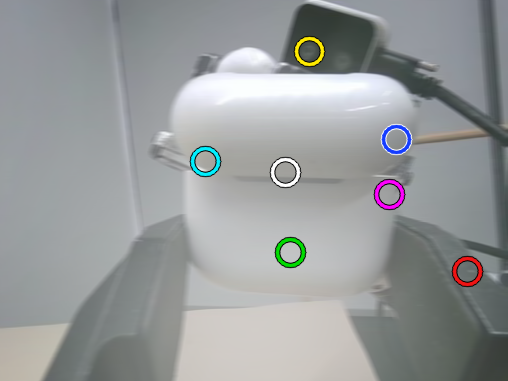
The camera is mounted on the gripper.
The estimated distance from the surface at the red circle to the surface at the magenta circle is 2.4 cm.
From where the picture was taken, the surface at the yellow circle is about 19.8 cm away.
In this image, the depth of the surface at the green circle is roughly 8.8 cm.
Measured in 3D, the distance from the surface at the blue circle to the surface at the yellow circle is 13.8 cm.
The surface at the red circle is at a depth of 6.7 cm.
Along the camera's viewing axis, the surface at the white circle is 7.9 cm out.
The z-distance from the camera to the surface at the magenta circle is 8.6 cm.
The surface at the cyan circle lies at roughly 7.8 cm from the camera.
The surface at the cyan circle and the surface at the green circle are 2.9 cm apart.
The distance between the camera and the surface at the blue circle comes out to 7.4 cm.
